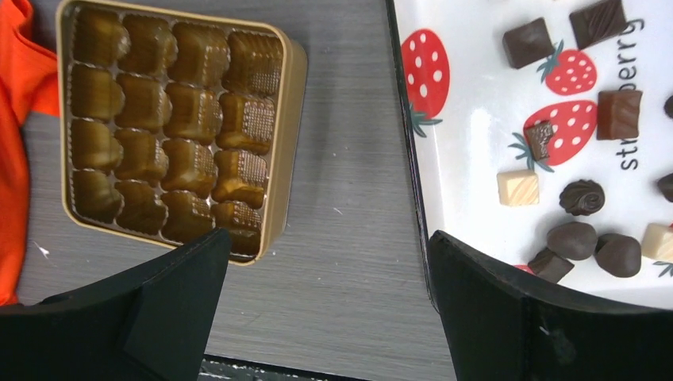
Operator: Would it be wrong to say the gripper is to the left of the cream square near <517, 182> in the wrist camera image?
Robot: no
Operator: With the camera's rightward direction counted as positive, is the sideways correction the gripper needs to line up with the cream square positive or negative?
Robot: positive
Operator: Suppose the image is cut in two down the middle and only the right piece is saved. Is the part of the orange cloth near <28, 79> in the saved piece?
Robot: no
